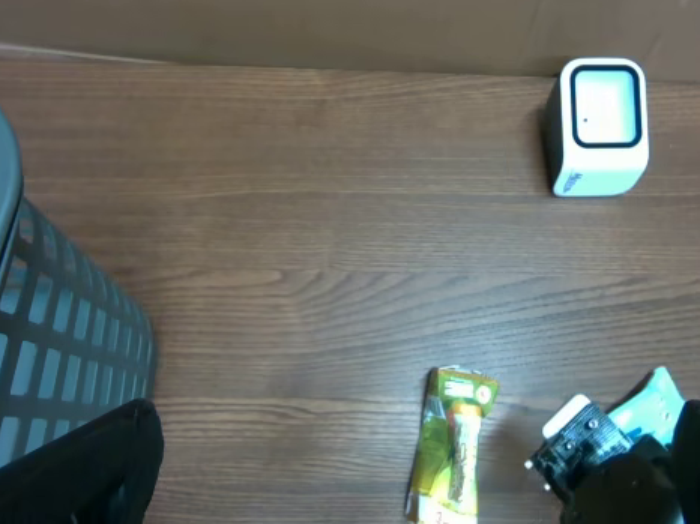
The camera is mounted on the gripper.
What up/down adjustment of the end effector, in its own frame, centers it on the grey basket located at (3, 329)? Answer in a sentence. The gripper should go 6 centimetres down.
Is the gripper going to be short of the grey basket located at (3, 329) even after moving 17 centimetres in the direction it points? nope
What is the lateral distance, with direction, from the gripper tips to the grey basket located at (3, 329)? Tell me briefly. Around 19 centimetres left.
